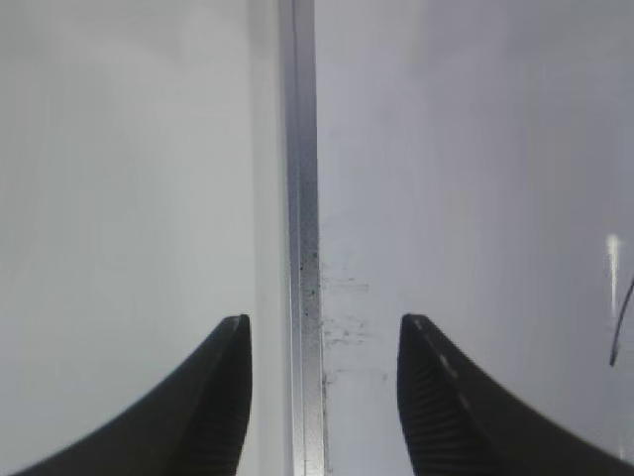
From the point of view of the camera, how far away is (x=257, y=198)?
25.8 centimetres

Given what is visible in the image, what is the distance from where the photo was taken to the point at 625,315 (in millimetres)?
299

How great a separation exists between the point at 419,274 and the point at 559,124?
122mm

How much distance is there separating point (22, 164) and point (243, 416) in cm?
19.3

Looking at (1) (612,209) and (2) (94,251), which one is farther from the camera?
(1) (612,209)

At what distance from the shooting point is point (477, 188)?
0.279 m

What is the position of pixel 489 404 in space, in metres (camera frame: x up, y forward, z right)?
(-0.029, 0.079, 0.028)

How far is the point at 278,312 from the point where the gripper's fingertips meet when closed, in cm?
14.4

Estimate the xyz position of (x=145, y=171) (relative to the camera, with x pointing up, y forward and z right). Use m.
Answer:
(0.026, 0.247, -0.087)

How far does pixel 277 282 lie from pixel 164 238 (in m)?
0.063

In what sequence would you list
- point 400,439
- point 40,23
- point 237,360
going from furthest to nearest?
1. point 400,439
2. point 40,23
3. point 237,360

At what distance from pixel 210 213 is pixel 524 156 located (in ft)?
0.594

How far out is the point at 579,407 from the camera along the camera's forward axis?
293 millimetres

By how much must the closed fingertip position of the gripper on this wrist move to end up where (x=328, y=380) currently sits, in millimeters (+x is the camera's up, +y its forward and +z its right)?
(-54, 143, 4)

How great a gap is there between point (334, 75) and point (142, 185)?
0.115 metres

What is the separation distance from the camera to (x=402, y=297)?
27.1 centimetres

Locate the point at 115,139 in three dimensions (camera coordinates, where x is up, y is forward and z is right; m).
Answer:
(0.041, 0.244, -0.100)

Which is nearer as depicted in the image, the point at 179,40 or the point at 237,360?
the point at 237,360

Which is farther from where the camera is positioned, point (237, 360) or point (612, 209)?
point (612, 209)

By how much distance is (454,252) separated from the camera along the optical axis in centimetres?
27.7

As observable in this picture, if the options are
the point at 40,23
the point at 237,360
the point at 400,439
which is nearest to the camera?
the point at 237,360

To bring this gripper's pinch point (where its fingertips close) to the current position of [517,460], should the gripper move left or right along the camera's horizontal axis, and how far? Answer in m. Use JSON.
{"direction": "right", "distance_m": 0.024}

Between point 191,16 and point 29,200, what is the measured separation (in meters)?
0.121

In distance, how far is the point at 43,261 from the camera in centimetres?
23.9

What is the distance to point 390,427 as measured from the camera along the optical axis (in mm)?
271

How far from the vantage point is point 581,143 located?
0.953 ft

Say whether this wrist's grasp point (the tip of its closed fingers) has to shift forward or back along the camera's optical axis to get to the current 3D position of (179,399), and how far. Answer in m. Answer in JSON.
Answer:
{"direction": "back", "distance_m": 0.041}
